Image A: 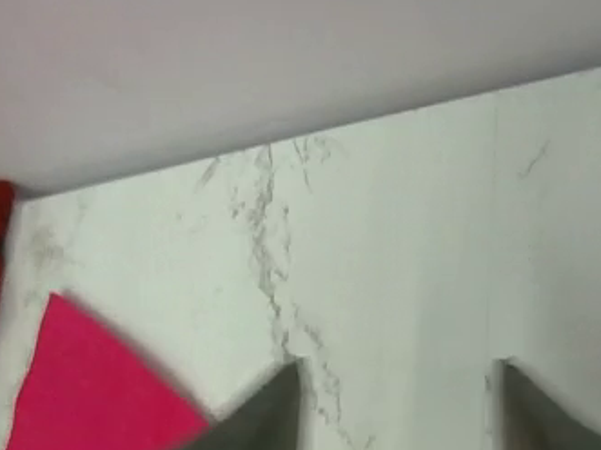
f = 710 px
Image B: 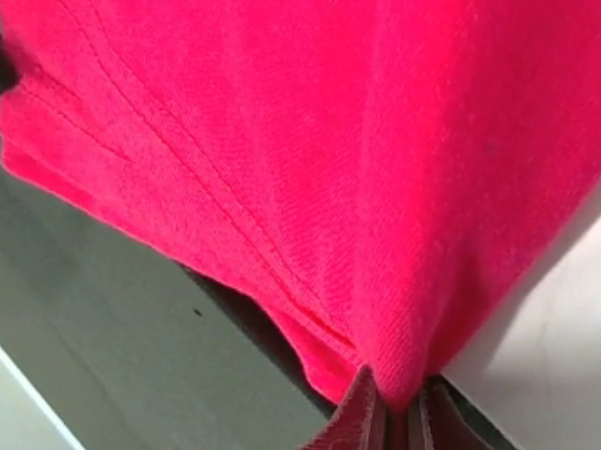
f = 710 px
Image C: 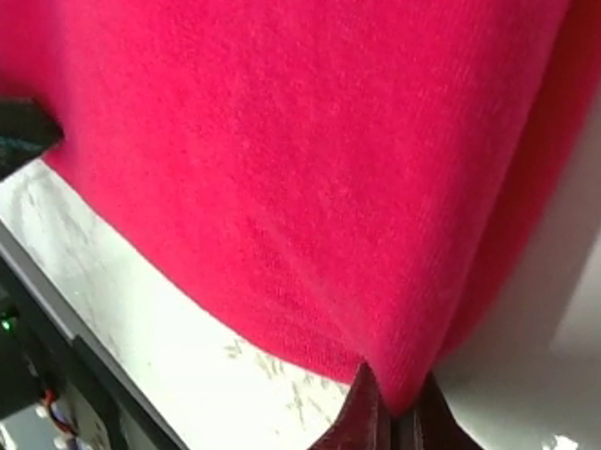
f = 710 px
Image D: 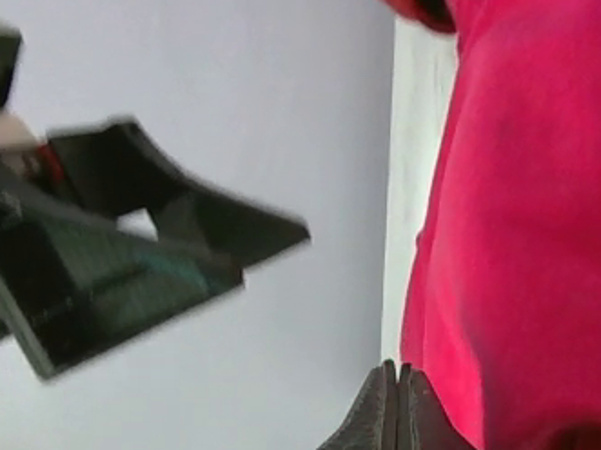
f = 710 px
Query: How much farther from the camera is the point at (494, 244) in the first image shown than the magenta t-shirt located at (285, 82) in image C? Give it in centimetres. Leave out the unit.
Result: 7.8
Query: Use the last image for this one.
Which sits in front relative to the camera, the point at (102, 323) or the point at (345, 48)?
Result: point at (102, 323)
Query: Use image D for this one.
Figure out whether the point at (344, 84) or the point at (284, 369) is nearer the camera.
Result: point at (344, 84)
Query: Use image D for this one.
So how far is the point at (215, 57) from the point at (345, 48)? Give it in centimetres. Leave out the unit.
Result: 12.4
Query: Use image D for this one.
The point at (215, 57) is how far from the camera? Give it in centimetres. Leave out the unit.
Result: 70.8
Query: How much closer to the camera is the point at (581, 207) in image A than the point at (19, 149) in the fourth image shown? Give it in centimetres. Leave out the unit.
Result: 15.8
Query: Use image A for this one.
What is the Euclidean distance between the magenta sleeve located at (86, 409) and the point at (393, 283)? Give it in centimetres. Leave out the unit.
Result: 16.7
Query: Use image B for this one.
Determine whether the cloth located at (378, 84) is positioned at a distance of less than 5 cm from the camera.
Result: Nope
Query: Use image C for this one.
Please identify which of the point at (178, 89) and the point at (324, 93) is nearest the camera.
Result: point at (324, 93)
